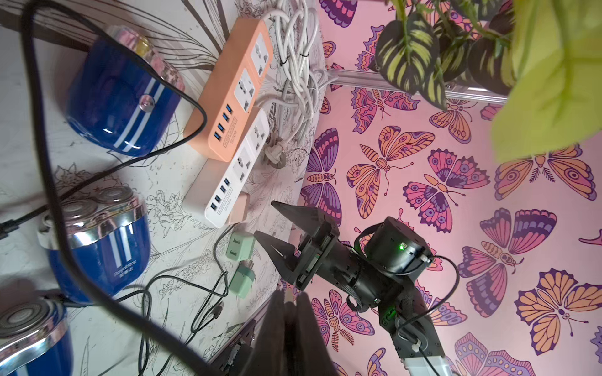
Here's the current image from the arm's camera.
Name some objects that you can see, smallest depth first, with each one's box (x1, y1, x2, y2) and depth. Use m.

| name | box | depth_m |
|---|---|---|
| orange power strip | [184, 18, 273, 162] | 0.218 |
| white power strip | [182, 107, 270, 228] | 0.231 |
| green charger plug | [226, 231, 255, 262] | 0.339 |
| green charger plug | [229, 261, 255, 298] | 0.378 |
| white power cord | [259, 0, 336, 164] | 0.418 |

